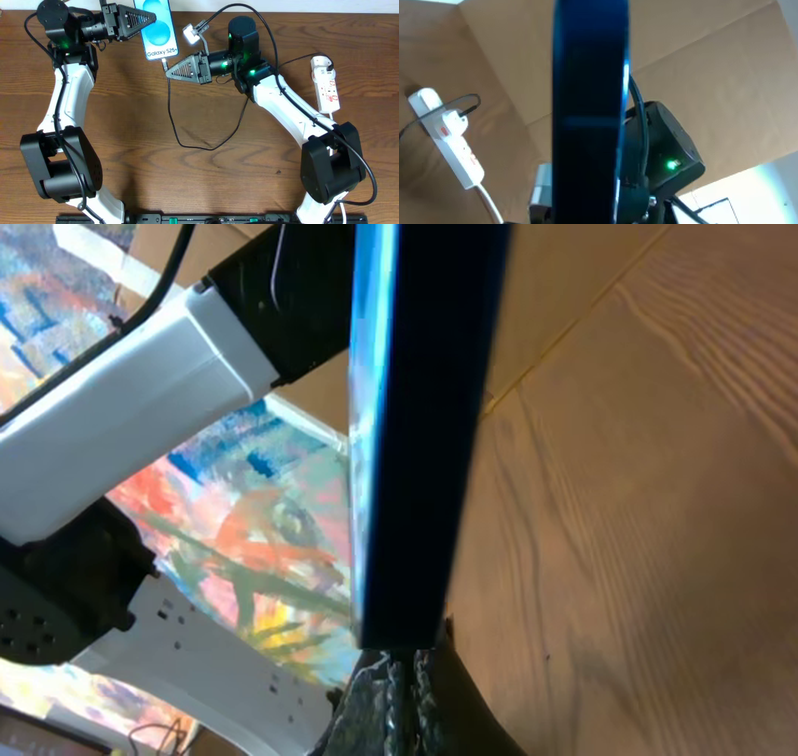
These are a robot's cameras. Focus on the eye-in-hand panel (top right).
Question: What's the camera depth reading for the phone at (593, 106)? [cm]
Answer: 5.4cm

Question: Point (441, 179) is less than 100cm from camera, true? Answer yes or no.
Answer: yes

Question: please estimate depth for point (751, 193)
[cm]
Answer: 365.8cm

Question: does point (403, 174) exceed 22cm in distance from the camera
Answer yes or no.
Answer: yes

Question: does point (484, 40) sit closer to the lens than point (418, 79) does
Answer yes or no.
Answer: no

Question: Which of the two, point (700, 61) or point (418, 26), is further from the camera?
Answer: point (700, 61)

